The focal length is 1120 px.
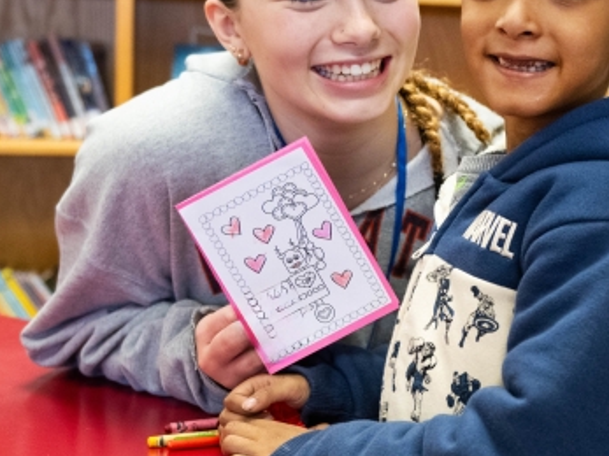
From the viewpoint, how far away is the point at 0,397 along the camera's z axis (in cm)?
110

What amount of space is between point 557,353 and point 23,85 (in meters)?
1.95

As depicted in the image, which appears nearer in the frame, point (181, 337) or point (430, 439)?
point (430, 439)

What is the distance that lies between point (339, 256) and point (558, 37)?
0.27 m

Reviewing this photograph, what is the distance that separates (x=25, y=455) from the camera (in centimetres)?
93

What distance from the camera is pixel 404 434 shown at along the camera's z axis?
2.77ft

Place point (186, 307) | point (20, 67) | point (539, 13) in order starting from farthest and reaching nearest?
point (20, 67)
point (186, 307)
point (539, 13)

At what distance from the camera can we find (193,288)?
123 centimetres

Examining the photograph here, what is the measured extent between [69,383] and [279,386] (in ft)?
0.81

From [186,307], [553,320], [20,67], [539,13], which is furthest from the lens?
[20,67]

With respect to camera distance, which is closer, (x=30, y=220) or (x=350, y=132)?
(x=350, y=132)

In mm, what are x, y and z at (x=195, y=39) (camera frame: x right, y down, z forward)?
(-260, -455, 2712)

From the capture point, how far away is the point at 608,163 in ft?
2.75

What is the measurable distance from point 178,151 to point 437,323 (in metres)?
0.39

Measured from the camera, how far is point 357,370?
1.11 m

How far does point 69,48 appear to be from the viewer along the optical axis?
257cm

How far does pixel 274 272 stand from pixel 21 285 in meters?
1.76

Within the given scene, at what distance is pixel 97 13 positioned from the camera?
2.72 metres

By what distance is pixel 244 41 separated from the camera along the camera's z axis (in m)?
1.26

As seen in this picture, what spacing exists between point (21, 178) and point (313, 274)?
6.15 feet

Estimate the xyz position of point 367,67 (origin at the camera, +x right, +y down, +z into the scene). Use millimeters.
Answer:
(68, -172, 1190)

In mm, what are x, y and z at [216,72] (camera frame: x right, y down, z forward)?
(-101, -181, 1312)

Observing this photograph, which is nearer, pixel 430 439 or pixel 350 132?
pixel 430 439
